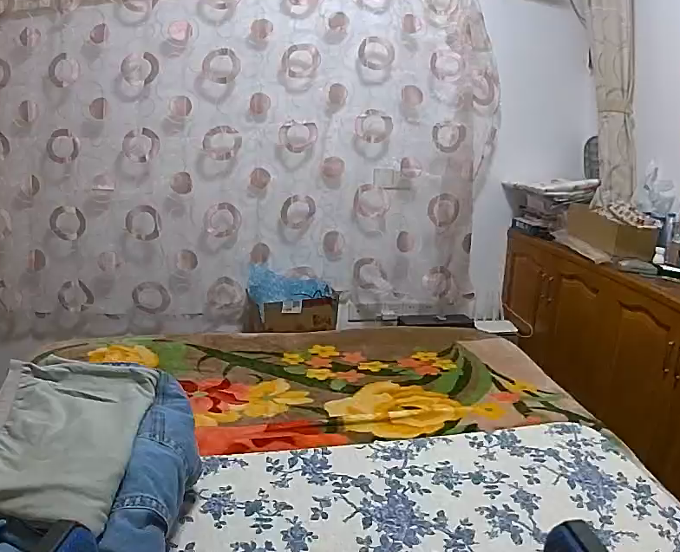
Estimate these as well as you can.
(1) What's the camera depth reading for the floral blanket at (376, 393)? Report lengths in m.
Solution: 1.26
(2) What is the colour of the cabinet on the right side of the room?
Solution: The cabinet is brown.
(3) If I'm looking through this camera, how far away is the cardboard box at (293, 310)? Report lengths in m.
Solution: 2.01
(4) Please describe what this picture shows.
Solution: The picture shows a bedroom with a bed covered in floral fabrics, some folded clothing on it, a patterned curtain behind it and a cabinet along the right-hand wall.
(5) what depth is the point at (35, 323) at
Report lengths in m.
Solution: 2.05
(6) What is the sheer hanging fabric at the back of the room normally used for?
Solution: It is normally used to cover a window, providing privacy and softening the light.
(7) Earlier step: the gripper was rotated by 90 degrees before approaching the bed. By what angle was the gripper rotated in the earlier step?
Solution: 90 degrees
